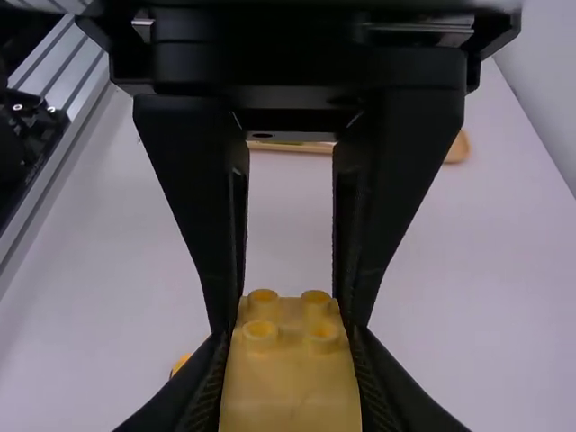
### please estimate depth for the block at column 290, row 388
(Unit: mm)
81

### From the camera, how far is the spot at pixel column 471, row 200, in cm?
45.8

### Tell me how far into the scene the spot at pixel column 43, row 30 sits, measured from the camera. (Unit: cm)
58.3

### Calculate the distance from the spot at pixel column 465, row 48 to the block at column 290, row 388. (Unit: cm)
9.3

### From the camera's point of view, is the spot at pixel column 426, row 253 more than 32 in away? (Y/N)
N

